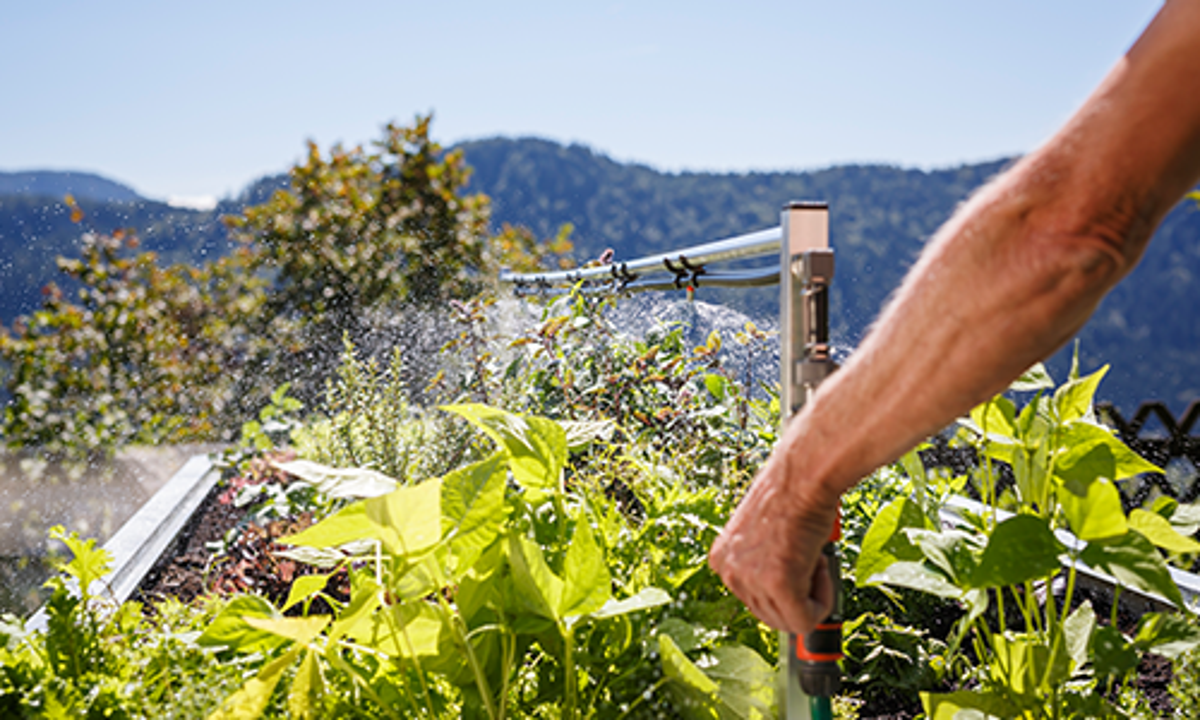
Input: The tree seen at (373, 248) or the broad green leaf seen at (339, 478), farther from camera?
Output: That's the tree.
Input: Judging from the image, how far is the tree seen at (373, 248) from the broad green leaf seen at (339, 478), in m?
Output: About 3.780 m apart.
